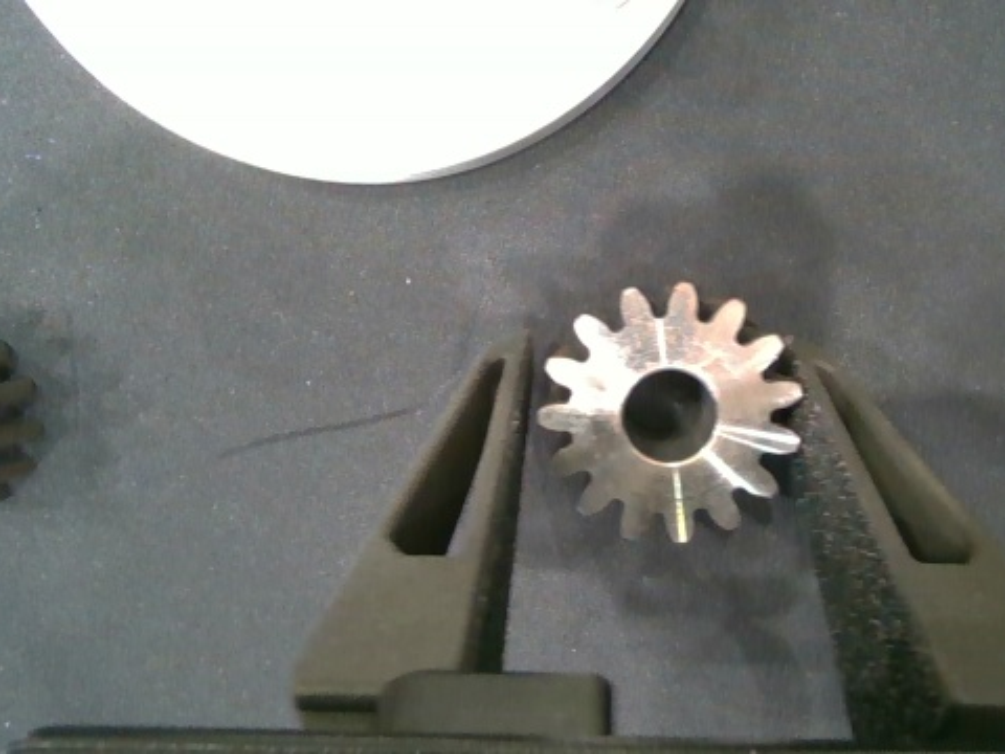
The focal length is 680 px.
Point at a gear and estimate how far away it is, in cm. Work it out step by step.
Pixel: (706, 436)
Endpoints: (622, 291), (717, 522)
Apparent span = √((717 - 622)² + (522 - 291)²) = 250 px
Physical span ≈ 4.2 cm
Distance from the camera = focal length × physical span / apparent span = 680 × 4.2 / 250 = 11.4 cm
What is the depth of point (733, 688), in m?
0.139
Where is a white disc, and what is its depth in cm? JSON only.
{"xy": [333, 91], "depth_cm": 11.8}
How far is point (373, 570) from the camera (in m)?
0.074
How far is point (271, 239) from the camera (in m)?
0.129
